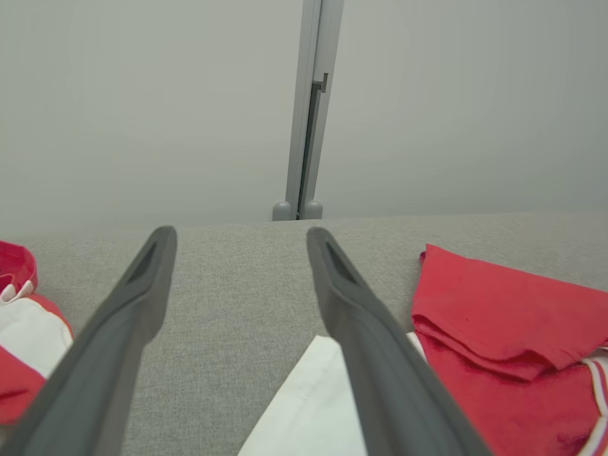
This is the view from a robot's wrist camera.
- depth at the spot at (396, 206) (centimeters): 81.3
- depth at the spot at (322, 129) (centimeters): 67.8
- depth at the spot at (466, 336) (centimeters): 25.8
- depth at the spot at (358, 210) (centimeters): 79.8
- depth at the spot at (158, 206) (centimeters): 67.4
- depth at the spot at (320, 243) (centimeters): 10.1
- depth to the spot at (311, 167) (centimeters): 71.7
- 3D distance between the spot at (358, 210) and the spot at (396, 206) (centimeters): 8.7
